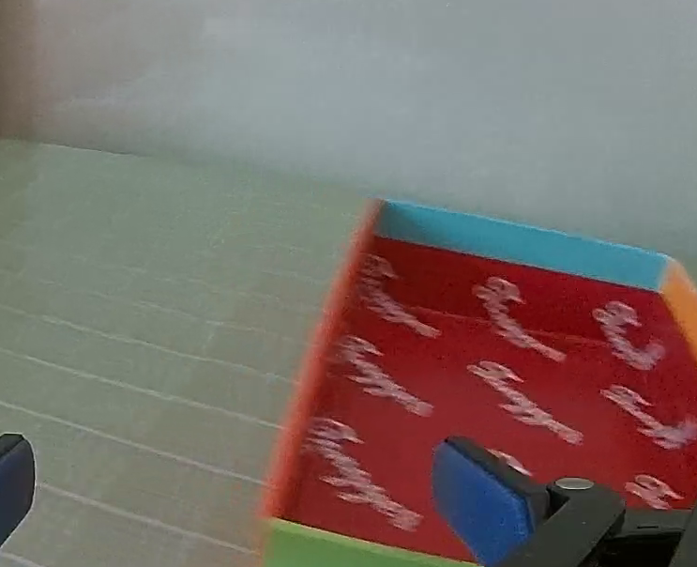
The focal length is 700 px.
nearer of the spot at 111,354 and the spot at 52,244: spot at 111,354
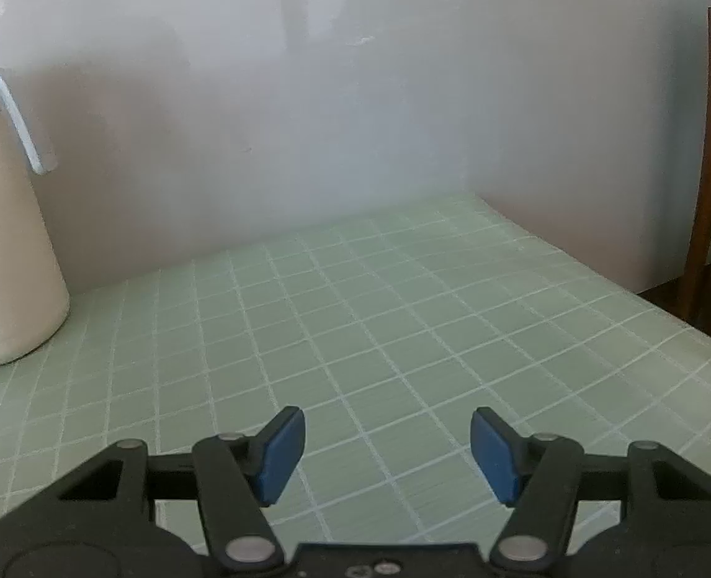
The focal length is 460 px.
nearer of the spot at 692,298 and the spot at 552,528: spot at 552,528
